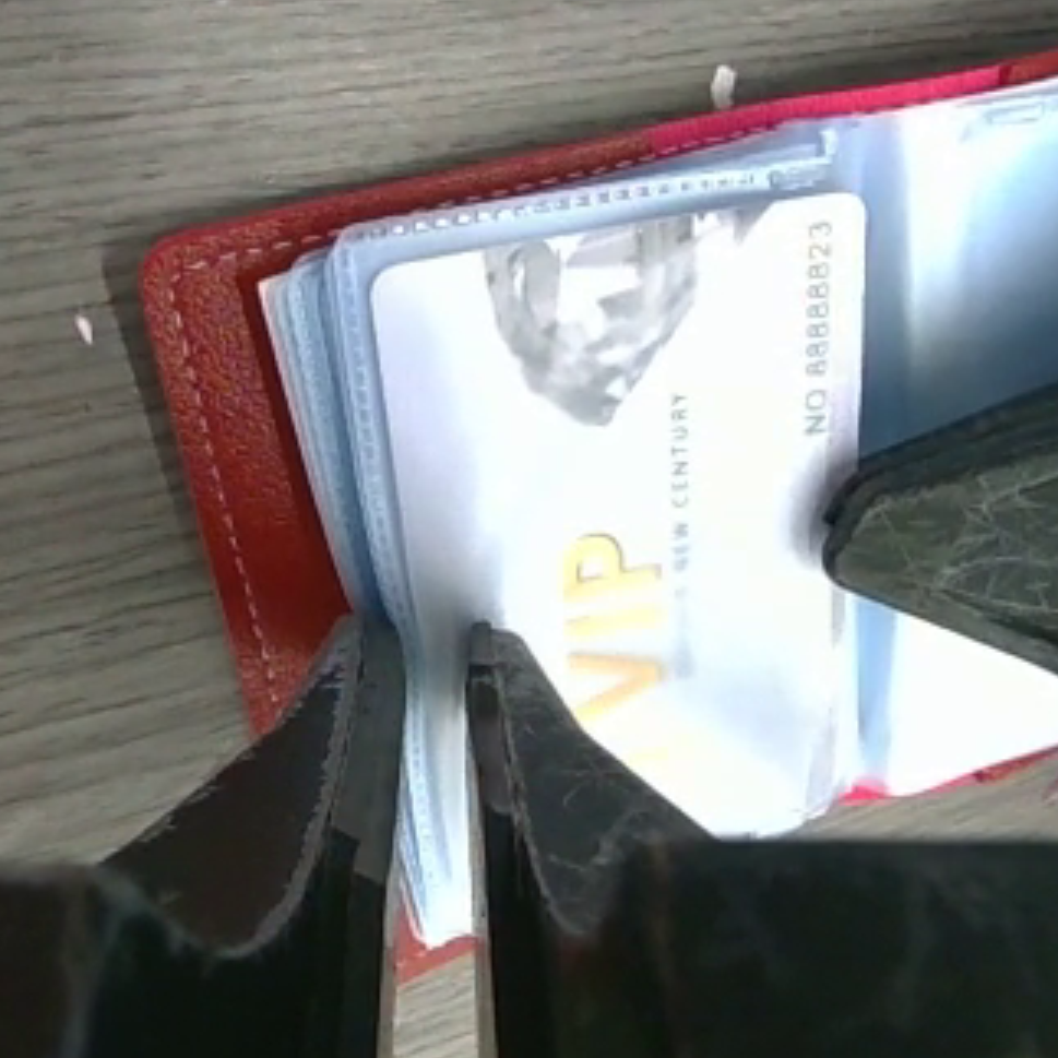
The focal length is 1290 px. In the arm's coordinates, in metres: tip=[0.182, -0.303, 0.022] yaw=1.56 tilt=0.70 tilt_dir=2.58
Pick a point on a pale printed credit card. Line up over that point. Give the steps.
Pale printed credit card: pixel (623, 401)
Spot straight below the gripper: (395, 627)
Gap right in the picture ≈ 0.022 m
Gap up in the picture ≈ 0.030 m
Picture right, in the arm's axes = (cos(yaw), sin(yaw)) = (cos(1.56), sin(1.56)) = (0.011, 1.000)
Picture up, in the arm's axes = (-sin(yaw), cos(yaw)) = (-1.000, 0.011)
Move = gap right × picture right + gap up × picture up = 0.022 × (0.011, 1.000) + 0.030 × (-1.000, 0.011) = (-0.030, 0.022) m
Goal = tip + move = (0.182, -0.303) + (-0.030, 0.022) = (0.152, -0.281) m
Length of the move = √((-0.030)² + 0.022²) = 0.037 m
Lined up to begin with (within 0.02 m)? 0.037 ≥ 0.02, so no
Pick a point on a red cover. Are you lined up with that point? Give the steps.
Red cover: pixel (280, 594)
Spot straight below the gripper: (395, 627)
Gap right in the picture ≈ -0.015 m
Gap up in the picture ≈ 0.008 m
Picture right, in the arm's axes = (cos(yaw), sin(yaw)) = (cos(1.56), sin(1.56)) = (0.011, 1.000)
Picture up, in the arm's axes = (-sin(yaw), cos(yaw)) = (-1.000, 0.011)
Move = gap right × picture right + gap up × picture up = -0.015 × (0.011, 1.000) + 0.008 × (-1.000, 0.011) = (-0.008, -0.015) m
Goal = tip + move = (0.182, -0.303) + (-0.008, -0.015) = (0.174, -0.318) m
Length of the move = √((-0.008)² + (-0.015)²) = 0.017 m
Lined up (within 0.02 m)? 0.017 < 0.02, so yes
